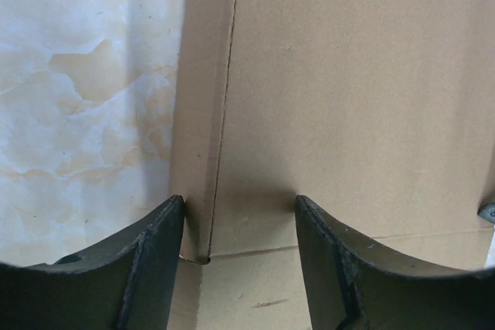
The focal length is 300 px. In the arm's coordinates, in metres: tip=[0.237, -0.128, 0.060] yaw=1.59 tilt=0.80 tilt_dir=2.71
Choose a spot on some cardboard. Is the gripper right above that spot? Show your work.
Cardboard: at (350, 100)
Going straight down, the gripper lands at: (239, 203)
Error right in the picture ≈ 0.060 m
Error up in the picture ≈ 0.052 m
Picture right, in the arm's axes = (cos(yaw), sin(yaw)) = (cos(1.59), sin(1.59)) = (-0.019, 1.000)
Picture up, in the arm's axes = (-sin(yaw), cos(yaw)) = (-1.000, -0.019)
Move = error right * picture right + error up * picture up = 0.060 * (-0.019, 1.000) + 0.052 * (-1.000, -0.019) = (-0.053, 0.059) m
New position = tip + move = (0.237, -0.128) + (-0.053, 0.059) = (0.184, -0.069) m
Length of the move = sqrt((-0.053)^2 + 0.059^2) = 0.079 m
Lined up (within 0.02 m)? 0.079 >= 0.02, so no
